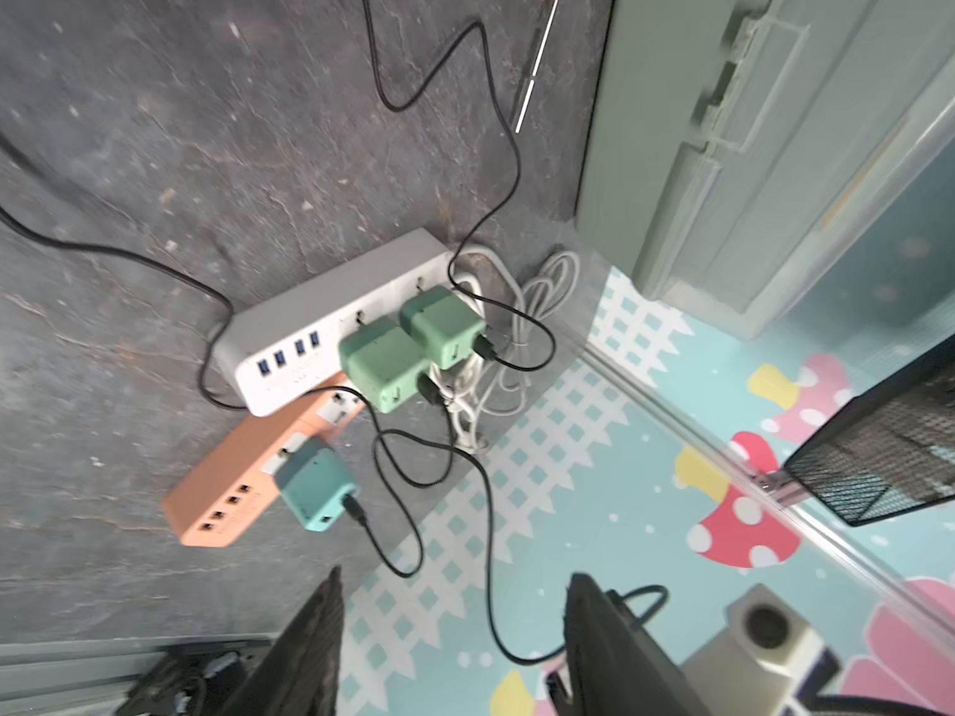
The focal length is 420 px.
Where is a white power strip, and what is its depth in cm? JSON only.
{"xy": [278, 347], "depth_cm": 22.7}
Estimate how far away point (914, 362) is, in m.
0.420
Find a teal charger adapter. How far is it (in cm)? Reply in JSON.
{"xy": [315, 480], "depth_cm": 28.2}
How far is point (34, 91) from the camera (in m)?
0.132
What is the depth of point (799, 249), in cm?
31.6
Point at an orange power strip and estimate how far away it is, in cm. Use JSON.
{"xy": [215, 504], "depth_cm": 26.7}
